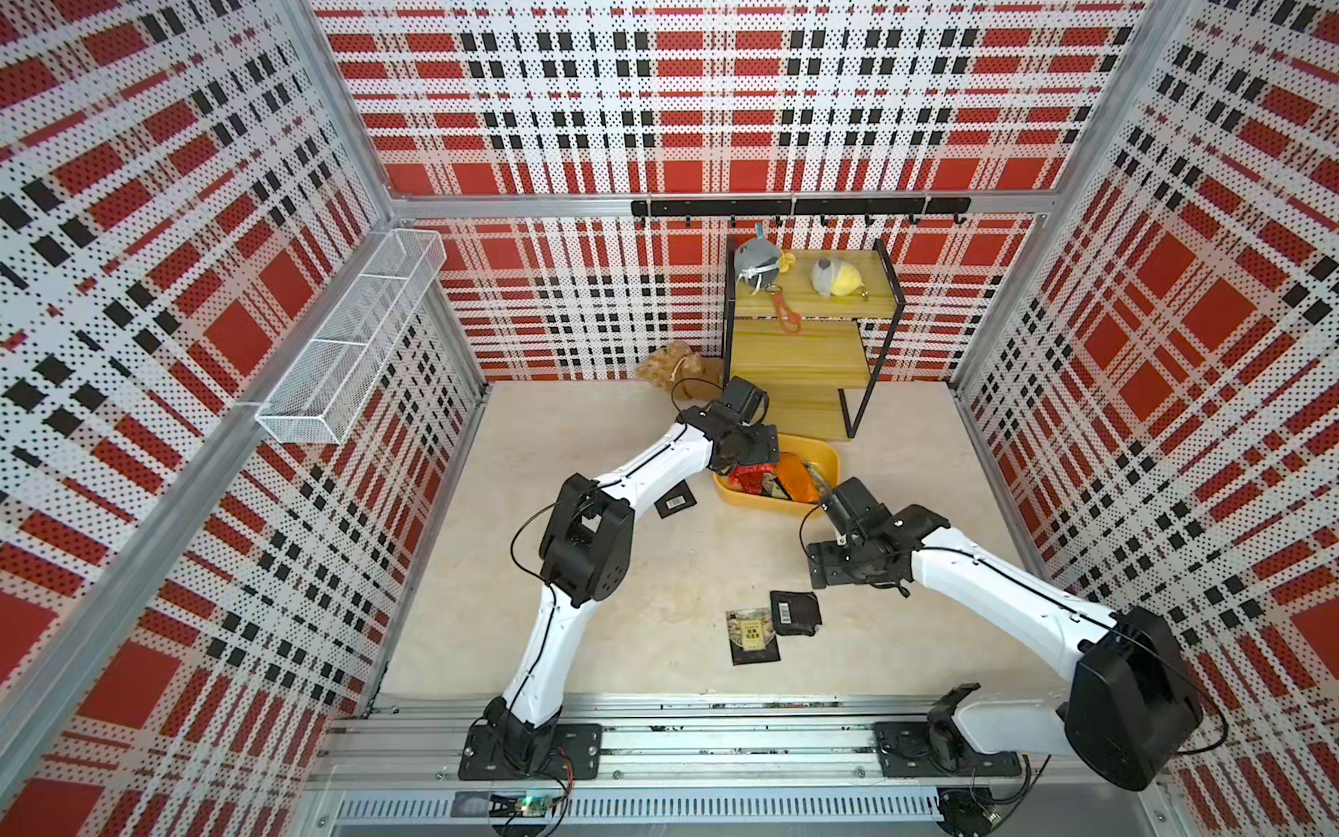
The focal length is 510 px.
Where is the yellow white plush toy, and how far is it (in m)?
(830, 277), 0.866 m
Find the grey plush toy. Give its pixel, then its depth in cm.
(757, 259), 87.0 cm
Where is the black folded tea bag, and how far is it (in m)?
(796, 612), 0.882 m
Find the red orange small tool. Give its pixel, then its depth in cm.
(790, 321), 86.2 cm
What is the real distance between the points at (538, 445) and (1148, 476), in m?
1.099
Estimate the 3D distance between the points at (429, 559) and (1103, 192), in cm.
134.2
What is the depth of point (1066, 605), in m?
0.467
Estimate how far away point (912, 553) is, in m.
0.573
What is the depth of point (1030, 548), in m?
1.016
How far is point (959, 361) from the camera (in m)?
1.234
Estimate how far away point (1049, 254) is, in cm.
97.4
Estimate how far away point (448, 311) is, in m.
1.107
